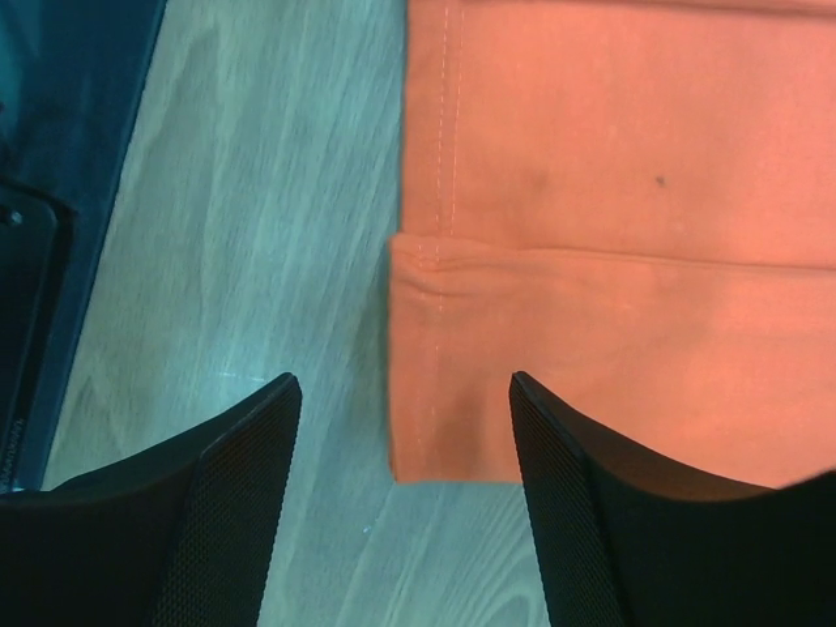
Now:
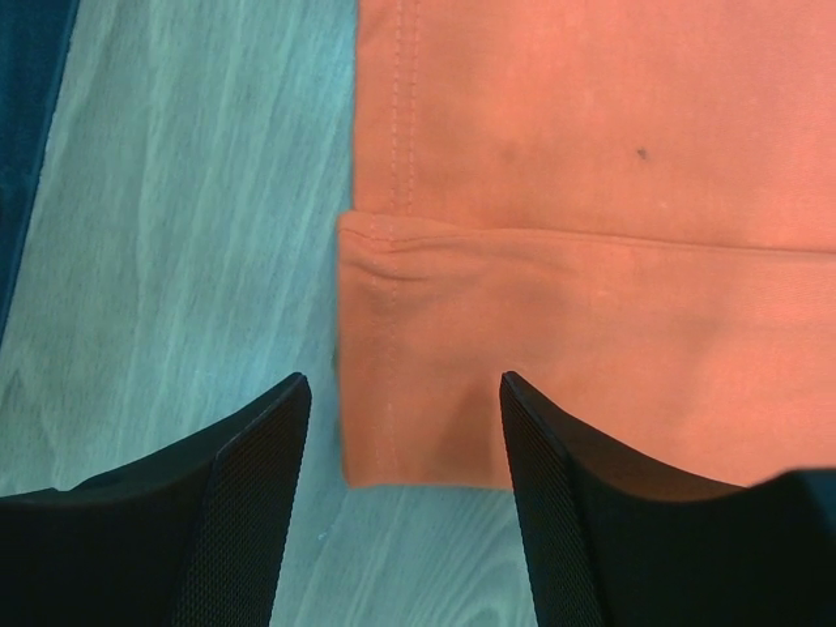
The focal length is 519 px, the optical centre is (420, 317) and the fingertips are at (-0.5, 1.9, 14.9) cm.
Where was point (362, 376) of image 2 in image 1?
[409, 382]
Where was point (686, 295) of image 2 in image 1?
[701, 308]
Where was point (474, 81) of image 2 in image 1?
[510, 117]
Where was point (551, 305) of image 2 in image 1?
[579, 317]
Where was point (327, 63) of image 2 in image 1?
[377, 101]
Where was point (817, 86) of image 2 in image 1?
[815, 121]
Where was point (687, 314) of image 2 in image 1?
[702, 325]
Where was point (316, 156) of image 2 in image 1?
[367, 183]
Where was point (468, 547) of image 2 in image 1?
[501, 539]
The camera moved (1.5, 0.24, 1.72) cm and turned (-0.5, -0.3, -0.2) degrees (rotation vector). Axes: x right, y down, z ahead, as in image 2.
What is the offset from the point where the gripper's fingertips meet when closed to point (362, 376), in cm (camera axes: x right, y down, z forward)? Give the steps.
Match in image 1: (409, 382)
Lens distortion: small
With the camera's turn undone = (409, 382) rotated by (0.5, 0.3, 0.2) degrees = (412, 377)
Shift in x = 412 - 362 = 50 px
Pixels from centre = 412 - 420 = -8 px
Depth = (focal length · move right - pixels from centre · move ahead) / shift = (519 · 1.5 - (-8) · 1.72) / 50 = (778.5 - (-13.76)) / 50 = 792.26 / 50 = 15.8 cm
Right of the camera = (x - centre x) · depth / focal length = (362 - 420) · 15.8 / 519 = -1.8 cm
Down from the camera = (y - centre y) · depth / focal length = (376 - 317) · 15.8 / 519 = 1.8 cm
From the fingertips = (right, down, depth) - fingertips = (-1.8, 1.8, 15.8) - (-0.5, 1.9, 14.9) = (-1.3, -0.1, 0.9) cm
If I closed now, would that point be between the fingertips? maybe
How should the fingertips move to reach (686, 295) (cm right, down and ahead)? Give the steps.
Match in image 1: (701, 308)
Lens distortion: small
With the camera's turn undone = (701, 308) rotated by (0.5, 0.3, 0.2) degrees = (705, 304)
Shift in x = 705 - 686 = 19 px
Pixels from centre = 705 - 420 = 285 px
Depth = (focal length · move right - pixels from centre · move ahead) / shift = (519 · 1.5 - 285 · 1.72) / 19 = (778.5 - 490.2) / 19 = 288.3 / 19 = 15.2 cm
Right of the camera = (x - centre x) · depth / focal length = (686 - 420) · 15.2 / 519 = 7.8 cm
Down from the camera = (y - centre y) · depth / focal length = (295 - 317) · 15.2 / 519 = -0.6 cm
From the fingertips = (right, down, depth) - fingertips = (7.8, -0.6, 15.2) - (-0.5, 1.9, 14.9) = (8.3, -2.5, 0.3) cm
If I closed now, would that point be between the fingertips? no
